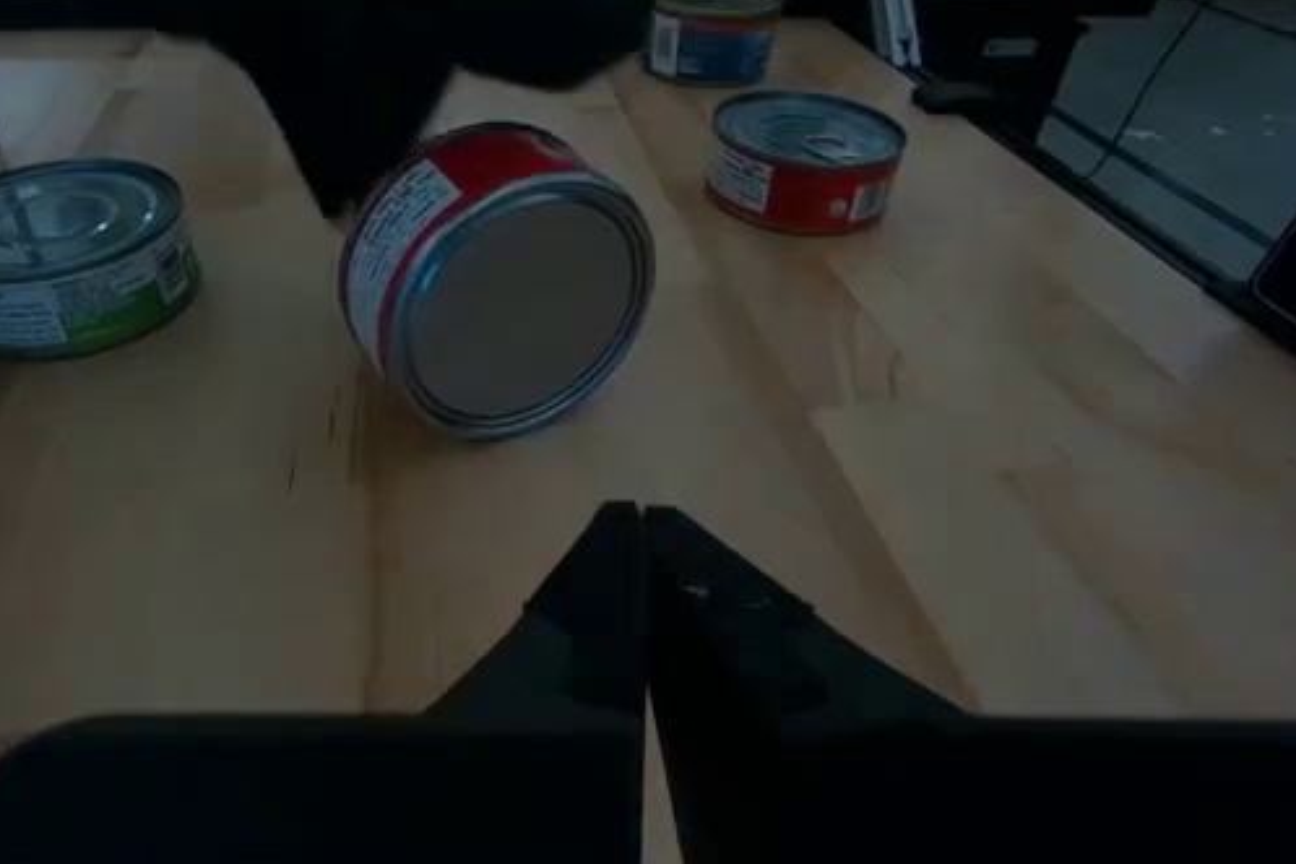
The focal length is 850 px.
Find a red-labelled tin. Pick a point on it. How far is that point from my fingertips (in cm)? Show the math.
Where the fingertips would meet: pixel (656, 550), depth ≈ 11.0 cm
Red-labelled tin: pixel (808, 157), depth ≈ 34.8 cm
Forward = object depth - fingertip depth = 34.8 - 11.0 = 23.8 cm
Right of the fingertips ≈ 8.5 cm
Down from the fingertips ≈ -12.1 cm
Straight-line distance = √(forward² + right² + down²) = √(23.8² + 8.5² + (-12.1)²) = 28.0 cm
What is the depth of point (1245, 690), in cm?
19.8
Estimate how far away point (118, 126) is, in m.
0.421
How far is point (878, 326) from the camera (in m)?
0.310
